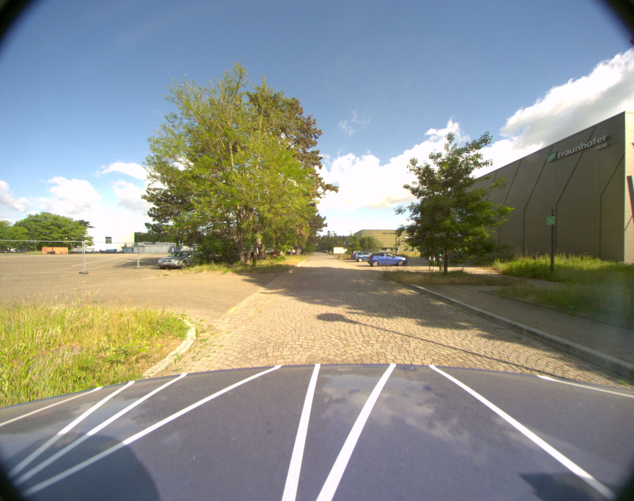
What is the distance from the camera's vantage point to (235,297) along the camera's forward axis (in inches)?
314

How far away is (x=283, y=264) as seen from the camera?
21620mm

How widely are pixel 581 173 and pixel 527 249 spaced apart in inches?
266

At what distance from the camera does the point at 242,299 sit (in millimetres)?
7786

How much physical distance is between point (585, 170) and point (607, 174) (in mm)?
1417

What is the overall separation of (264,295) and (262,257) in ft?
57.9

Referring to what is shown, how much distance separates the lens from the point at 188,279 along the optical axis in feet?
39.9

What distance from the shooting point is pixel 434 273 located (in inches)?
567

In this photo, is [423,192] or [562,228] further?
[562,228]

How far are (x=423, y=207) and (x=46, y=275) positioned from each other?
2219 centimetres

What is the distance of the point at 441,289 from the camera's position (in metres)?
9.10

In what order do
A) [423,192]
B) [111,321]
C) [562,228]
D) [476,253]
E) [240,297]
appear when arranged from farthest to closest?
[562,228]
[423,192]
[476,253]
[240,297]
[111,321]

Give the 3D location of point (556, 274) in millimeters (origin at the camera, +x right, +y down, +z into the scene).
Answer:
(12261, 1091, 11437)

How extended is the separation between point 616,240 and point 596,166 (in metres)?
5.16

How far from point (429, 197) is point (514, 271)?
807cm

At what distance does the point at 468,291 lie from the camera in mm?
8417

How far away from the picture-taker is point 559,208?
689 inches

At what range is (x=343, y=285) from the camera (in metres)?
10.6

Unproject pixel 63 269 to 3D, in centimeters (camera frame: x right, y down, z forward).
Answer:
(-1978, 129, 1732)

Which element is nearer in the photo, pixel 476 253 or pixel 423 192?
pixel 476 253

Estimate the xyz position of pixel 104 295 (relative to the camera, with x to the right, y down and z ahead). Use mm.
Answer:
(-7690, 1541, 7995)

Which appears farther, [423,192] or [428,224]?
[423,192]

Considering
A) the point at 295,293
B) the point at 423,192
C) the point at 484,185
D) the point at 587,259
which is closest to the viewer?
the point at 295,293
